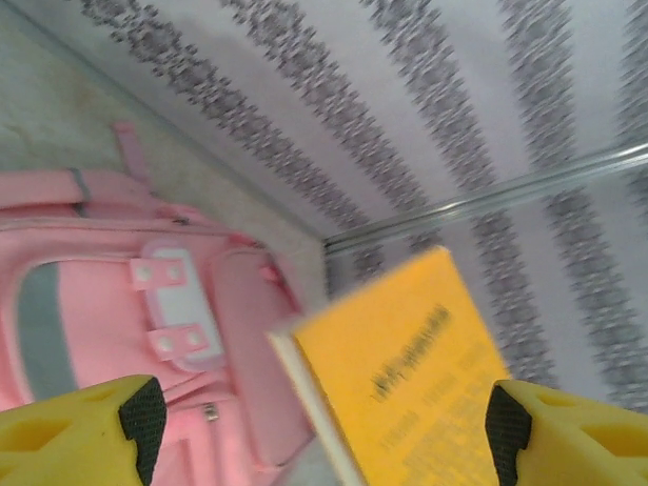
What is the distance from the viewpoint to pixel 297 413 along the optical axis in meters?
0.42

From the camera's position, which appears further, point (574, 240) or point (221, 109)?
point (574, 240)

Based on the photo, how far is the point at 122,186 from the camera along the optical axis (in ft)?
1.30

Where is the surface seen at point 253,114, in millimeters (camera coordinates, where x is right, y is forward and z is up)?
(-103, 605, 188)

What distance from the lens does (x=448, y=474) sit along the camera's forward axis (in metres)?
0.23

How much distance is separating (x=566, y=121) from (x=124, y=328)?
69.8 centimetres

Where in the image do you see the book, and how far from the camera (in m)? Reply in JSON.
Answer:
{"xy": [413, 381], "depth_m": 0.235}

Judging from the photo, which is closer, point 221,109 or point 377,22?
point 377,22

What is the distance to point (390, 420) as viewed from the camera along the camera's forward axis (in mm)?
217

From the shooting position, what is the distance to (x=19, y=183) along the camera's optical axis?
307 mm

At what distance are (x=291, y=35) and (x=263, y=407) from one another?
419mm

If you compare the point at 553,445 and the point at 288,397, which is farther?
the point at 288,397

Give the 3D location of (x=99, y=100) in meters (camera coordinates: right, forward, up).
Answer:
(-0.264, 0.484, 0.168)

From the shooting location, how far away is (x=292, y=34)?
495 millimetres

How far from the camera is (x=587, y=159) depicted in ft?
2.46

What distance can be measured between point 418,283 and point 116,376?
8.38 inches

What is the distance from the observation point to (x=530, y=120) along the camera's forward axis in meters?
0.66

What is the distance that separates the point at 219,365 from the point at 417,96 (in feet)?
1.50
